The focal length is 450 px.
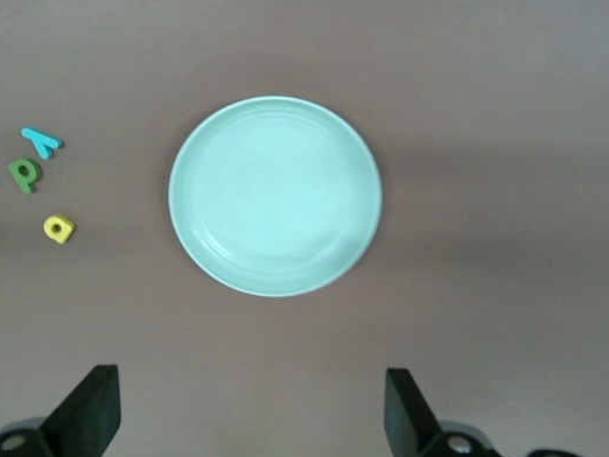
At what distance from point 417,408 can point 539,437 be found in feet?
1.83

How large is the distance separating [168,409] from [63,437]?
47.2 cm

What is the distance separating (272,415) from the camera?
54.9 cm

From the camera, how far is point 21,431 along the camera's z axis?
11.2 centimetres

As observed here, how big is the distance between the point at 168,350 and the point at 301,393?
163 millimetres

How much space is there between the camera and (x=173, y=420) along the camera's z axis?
1.798ft

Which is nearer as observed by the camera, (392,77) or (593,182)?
(392,77)

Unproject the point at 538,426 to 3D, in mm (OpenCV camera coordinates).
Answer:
(285, 241, 565)

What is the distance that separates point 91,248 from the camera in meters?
0.46

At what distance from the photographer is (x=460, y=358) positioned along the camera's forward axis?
0.53 m

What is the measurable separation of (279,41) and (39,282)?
357 mm

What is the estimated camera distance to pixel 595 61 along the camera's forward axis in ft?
1.36

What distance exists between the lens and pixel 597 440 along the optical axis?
57.5cm

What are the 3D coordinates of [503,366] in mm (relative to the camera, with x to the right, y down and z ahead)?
(229, 159, 532)

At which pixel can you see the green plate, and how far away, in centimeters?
(274, 196), 44.6 centimeters

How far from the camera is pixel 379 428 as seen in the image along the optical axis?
0.56 m

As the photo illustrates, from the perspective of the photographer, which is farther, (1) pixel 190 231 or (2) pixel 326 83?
(1) pixel 190 231

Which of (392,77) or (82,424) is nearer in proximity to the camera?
(82,424)
